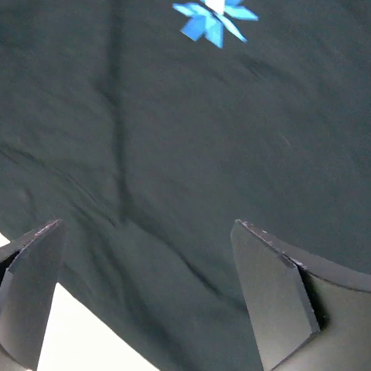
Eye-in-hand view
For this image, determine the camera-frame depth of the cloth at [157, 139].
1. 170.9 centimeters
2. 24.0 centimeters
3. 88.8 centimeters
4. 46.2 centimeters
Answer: 2.
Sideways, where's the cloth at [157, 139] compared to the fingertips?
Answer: right 0.8 centimeters
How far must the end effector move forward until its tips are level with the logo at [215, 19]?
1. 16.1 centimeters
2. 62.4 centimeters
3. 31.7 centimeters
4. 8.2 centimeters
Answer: 1.
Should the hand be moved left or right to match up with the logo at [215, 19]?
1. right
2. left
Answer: 1.
